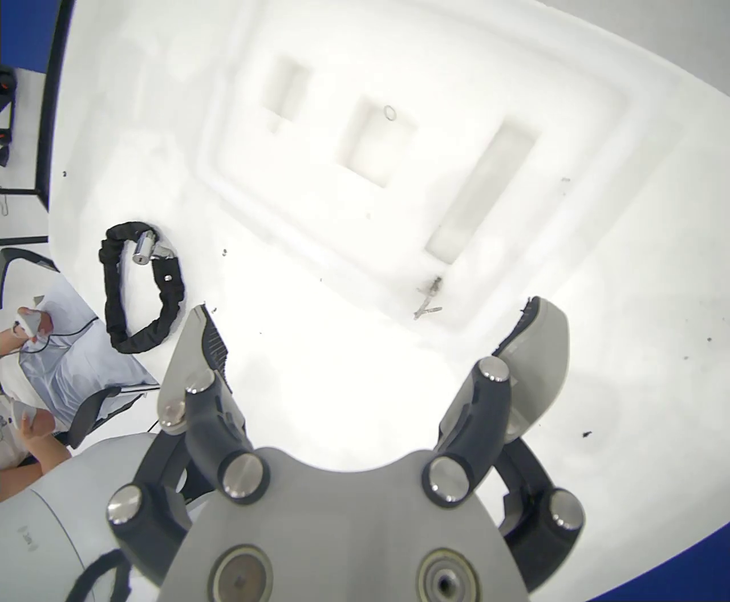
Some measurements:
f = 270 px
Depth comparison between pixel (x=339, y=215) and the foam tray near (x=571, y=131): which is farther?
pixel (x=339, y=215)
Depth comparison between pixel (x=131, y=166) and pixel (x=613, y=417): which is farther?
pixel (x=131, y=166)
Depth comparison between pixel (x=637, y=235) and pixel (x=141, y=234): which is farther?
pixel (x=141, y=234)
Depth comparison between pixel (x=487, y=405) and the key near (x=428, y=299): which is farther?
key near (x=428, y=299)
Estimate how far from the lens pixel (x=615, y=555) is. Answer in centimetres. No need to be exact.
21
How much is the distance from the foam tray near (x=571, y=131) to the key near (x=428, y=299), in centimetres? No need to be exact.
14
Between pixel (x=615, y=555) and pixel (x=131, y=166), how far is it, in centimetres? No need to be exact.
71
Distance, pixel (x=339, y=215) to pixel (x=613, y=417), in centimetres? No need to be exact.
27
